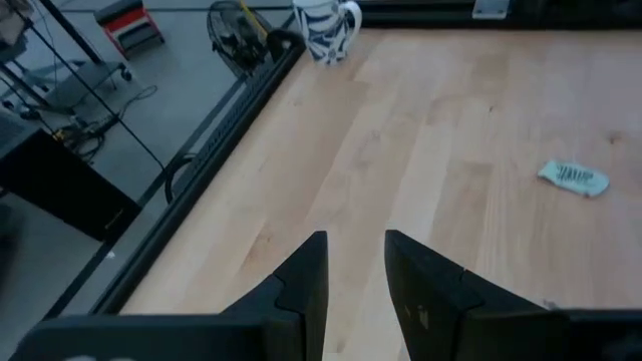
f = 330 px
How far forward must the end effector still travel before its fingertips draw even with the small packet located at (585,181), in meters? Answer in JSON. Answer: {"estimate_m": 0.21}
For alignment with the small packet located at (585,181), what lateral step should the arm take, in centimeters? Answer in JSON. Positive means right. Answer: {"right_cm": 26}
